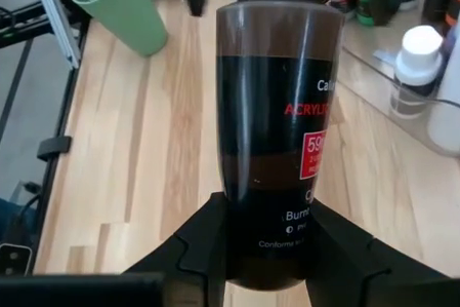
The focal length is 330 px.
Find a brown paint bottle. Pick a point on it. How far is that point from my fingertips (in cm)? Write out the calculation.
Where the fingertips would meet: pixel (265, 208), depth ≈ 10.9 cm
Brown paint bottle: pixel (275, 99), depth ≈ 7.7 cm
Forward = object depth - fingertip depth = 7.7 - 10.9 = -3.2 cm
Right of the fingertips ≈ -0.1 cm
Down from the fingertips ≈ -3.1 cm
Distance = √(forward² + right² + down²) = √((-3.2)² + (-0.1)² + (-3.1)²) = 4.5 cm
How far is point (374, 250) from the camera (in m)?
0.069
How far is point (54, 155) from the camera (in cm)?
49.4
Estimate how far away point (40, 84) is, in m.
2.010
